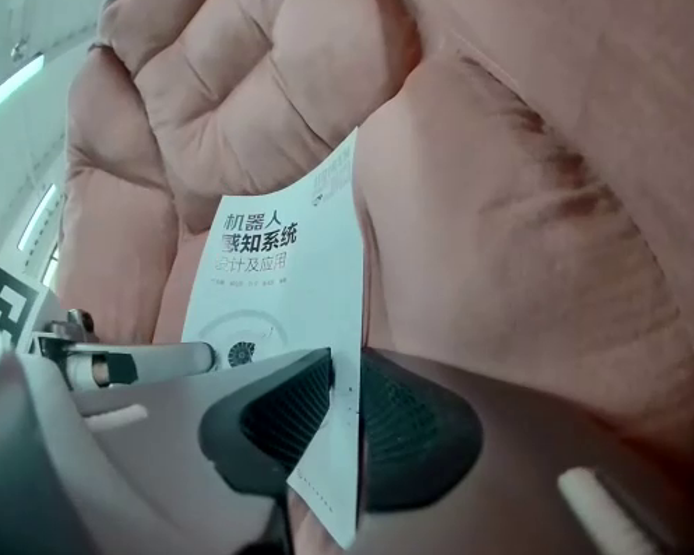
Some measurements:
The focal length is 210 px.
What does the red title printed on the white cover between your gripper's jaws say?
The title isn't red; it's dark grey or black, reading 机器人感知系统设计及应用.
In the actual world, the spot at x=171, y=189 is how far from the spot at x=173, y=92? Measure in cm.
~12.5 cm.
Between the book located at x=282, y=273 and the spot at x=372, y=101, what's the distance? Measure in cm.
~13.9 cm.
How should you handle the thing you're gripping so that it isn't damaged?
Keep a firm but gentle grip and move it slowly so that its pages and cover don't crease or tear.
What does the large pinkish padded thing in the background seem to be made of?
Soft, padded fabric
